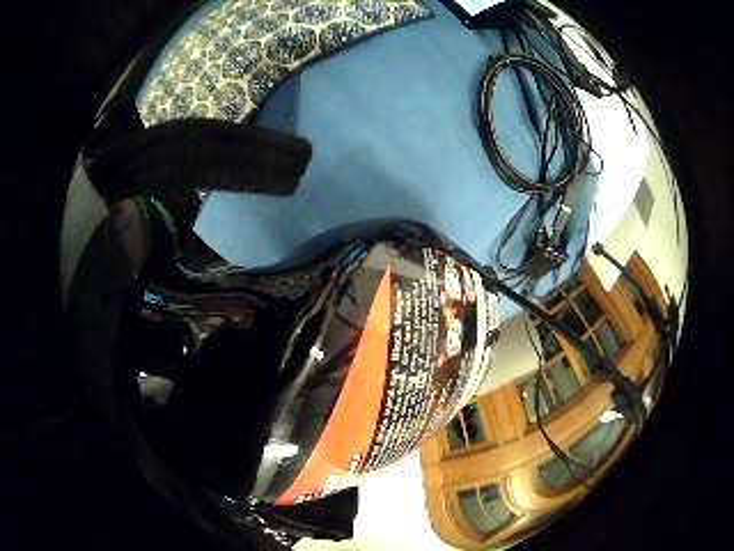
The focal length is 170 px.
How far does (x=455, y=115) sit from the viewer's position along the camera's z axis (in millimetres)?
104

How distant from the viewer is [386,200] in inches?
6.02

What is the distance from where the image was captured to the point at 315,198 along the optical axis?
5.94 inches

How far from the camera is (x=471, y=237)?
0.568 feet

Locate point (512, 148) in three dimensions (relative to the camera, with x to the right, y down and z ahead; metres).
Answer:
(0.134, -0.112, 0.113)

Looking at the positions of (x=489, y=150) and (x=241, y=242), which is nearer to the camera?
(x=489, y=150)

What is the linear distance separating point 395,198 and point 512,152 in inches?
5.05

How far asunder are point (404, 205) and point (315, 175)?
0.086 metres

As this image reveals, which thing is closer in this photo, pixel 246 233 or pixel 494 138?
pixel 494 138

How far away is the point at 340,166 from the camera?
134mm

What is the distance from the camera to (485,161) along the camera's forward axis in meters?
0.125

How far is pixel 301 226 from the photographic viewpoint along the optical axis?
167mm

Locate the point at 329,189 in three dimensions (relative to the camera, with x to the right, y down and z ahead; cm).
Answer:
(-3.9, -6.9, 14.6)

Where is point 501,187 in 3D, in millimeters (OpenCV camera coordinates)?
(129, -78, 138)

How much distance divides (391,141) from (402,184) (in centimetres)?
3.9

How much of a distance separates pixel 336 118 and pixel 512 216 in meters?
0.203

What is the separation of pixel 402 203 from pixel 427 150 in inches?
2.06

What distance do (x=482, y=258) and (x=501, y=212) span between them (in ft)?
0.197

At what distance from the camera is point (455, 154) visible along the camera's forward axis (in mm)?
125

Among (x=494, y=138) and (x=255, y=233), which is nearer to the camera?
(x=494, y=138)

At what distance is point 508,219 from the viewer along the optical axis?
158 millimetres
